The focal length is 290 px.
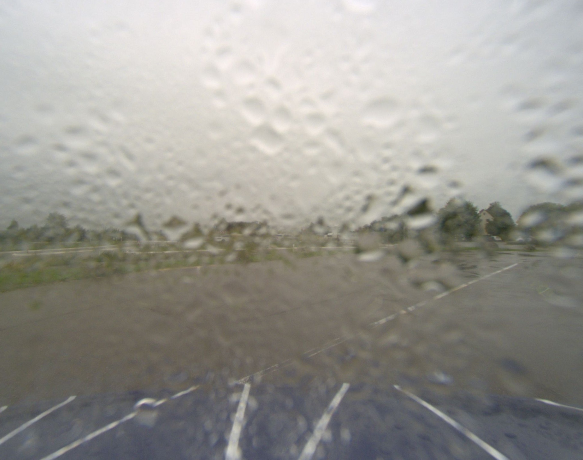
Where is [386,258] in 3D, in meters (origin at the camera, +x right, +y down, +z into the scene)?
(5.27, 1.66, 17.70)

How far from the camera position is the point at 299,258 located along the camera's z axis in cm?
1672

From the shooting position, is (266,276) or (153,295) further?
(266,276)

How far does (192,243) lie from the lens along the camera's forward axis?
3956 centimetres

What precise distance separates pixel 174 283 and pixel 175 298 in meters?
2.07

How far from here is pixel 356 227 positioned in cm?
5666

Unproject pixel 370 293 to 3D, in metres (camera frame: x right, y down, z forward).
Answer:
(2.01, 1.68, 8.00)

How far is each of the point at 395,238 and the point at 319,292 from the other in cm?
6092

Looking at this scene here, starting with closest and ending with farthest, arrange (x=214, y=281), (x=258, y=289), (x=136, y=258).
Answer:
(x=258, y=289)
(x=214, y=281)
(x=136, y=258)

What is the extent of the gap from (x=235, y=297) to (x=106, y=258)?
62.8 feet

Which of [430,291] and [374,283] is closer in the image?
[430,291]

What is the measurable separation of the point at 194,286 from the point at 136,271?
151 inches

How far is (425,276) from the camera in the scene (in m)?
11.7

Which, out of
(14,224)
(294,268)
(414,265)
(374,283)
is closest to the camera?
(374,283)

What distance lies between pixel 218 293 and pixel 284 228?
7052 cm

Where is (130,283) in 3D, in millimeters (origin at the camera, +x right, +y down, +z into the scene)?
(-4993, 1642, 8368)

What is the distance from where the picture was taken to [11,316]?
477 cm

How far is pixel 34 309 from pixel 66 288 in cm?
228

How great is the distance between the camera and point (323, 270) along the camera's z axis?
1236cm

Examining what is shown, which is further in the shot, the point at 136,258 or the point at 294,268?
the point at 136,258

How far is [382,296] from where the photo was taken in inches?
308

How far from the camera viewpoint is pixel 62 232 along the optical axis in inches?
1644

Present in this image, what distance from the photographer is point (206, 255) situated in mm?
27644
